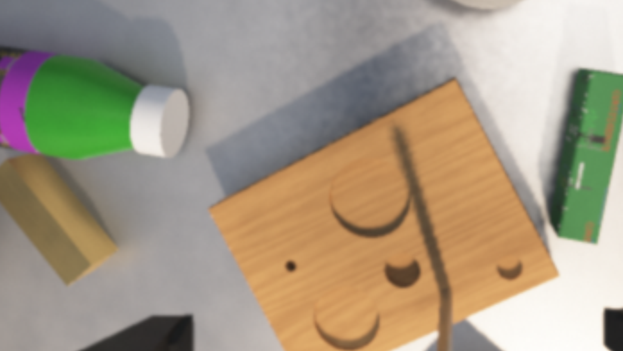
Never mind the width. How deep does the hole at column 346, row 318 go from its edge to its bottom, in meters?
0.004
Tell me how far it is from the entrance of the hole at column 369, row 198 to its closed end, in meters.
0.004
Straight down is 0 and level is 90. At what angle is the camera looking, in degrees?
16
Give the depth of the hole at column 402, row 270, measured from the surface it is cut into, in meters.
0.007
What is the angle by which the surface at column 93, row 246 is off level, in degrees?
90
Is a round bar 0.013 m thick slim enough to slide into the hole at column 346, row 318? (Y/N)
Y.
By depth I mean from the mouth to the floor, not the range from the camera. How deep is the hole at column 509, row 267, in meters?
0.004
